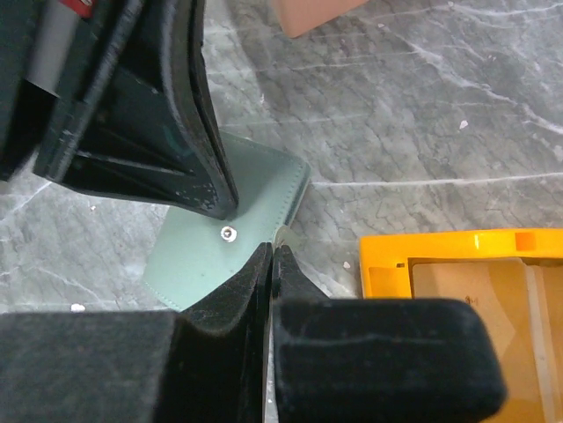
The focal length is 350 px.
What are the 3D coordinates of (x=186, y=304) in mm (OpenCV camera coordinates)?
(-56, 53, 190)

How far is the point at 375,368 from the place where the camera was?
30mm

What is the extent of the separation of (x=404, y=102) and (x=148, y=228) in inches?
7.11

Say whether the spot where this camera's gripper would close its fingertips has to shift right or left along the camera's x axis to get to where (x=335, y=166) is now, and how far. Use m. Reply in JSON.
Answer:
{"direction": "right", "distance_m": 0.032}

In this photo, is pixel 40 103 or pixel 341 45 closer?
pixel 40 103

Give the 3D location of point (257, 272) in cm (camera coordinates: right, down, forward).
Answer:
(-1.0, 2.0, 10.8)

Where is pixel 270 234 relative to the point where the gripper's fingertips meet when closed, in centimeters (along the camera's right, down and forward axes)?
(-0.6, -0.3, 3.6)

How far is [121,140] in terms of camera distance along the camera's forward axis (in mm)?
135

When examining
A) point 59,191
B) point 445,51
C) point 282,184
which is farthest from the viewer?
point 59,191

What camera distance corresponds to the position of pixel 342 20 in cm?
21.6

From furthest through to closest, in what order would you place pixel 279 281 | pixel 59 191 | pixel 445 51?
pixel 59 191 → pixel 445 51 → pixel 279 281

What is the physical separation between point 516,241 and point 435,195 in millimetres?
82

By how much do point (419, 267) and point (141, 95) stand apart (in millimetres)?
160

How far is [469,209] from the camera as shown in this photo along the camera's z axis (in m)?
0.200

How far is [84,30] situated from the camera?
0.088 m

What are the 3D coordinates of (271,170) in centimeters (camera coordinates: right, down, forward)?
(-0.9, -2.1, 18.9)

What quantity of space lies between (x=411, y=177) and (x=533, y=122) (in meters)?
0.076

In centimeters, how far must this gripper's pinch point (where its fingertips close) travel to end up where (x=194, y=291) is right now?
6.9

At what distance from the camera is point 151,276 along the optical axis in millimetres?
199

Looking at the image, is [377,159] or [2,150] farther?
[377,159]

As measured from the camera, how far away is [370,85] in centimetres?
21.2

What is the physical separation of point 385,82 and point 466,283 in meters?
0.125

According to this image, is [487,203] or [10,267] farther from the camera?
[10,267]

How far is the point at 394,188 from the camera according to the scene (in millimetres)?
207

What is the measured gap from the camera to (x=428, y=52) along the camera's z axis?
0.208m

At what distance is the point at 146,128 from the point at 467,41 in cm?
19.1

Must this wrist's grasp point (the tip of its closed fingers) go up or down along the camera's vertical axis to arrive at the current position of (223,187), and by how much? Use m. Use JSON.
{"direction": "up", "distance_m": 0.027}
